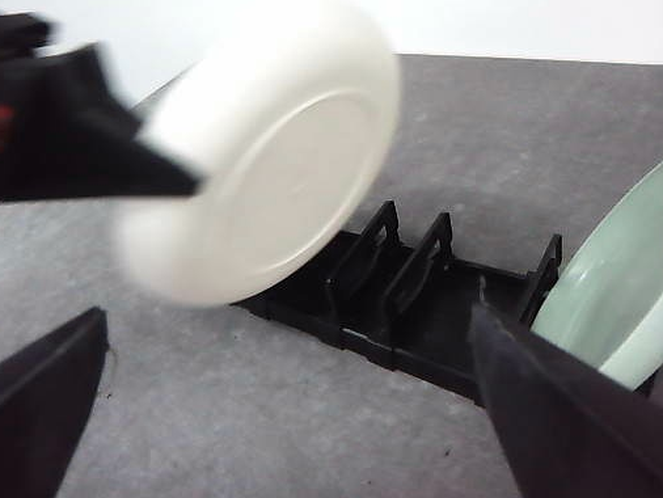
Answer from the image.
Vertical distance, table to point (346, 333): 1.8 cm
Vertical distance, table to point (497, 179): 0.0 cm
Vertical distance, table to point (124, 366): 0.0 cm
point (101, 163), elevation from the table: 28.3 cm
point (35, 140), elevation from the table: 30.3 cm
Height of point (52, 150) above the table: 29.6 cm
